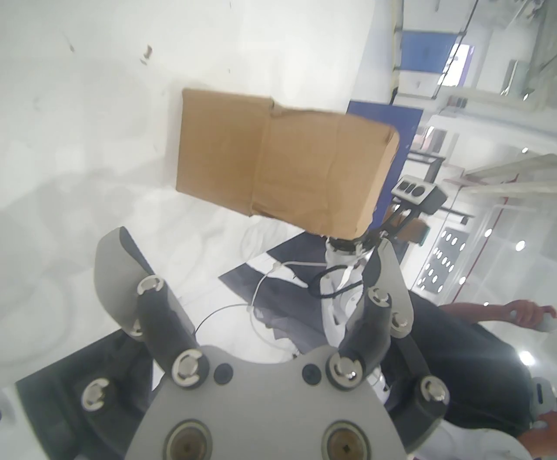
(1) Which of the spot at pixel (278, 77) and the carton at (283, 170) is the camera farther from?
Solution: the spot at pixel (278, 77)
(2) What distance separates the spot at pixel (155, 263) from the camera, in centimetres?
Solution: 18.7 cm
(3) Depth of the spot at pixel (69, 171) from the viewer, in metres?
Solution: 0.113 m
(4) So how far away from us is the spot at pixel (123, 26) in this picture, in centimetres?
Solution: 10.9 cm
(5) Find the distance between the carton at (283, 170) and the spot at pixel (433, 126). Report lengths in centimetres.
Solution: 644.8 cm
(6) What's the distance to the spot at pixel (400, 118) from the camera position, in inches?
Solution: 21.5 in
